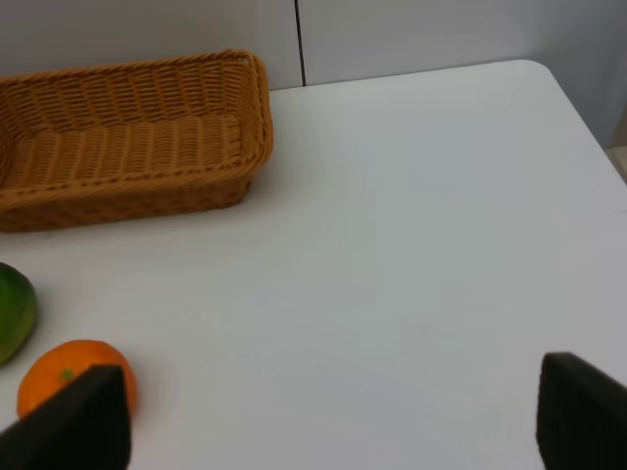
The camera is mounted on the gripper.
To be horizontally centred in the photo, the orange at 64,362 would need to move right.
Direction to move the gripper sideways, toward the green fruit at 18,301: left.
